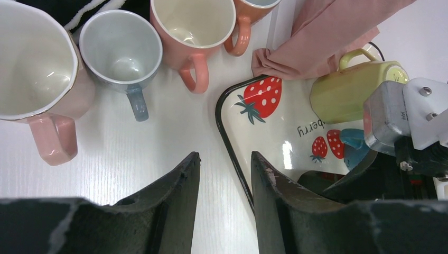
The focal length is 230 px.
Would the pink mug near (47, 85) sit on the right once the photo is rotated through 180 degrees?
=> yes
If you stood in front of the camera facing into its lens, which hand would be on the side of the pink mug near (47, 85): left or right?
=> right
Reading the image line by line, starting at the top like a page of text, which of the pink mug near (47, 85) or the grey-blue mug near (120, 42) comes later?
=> the pink mug
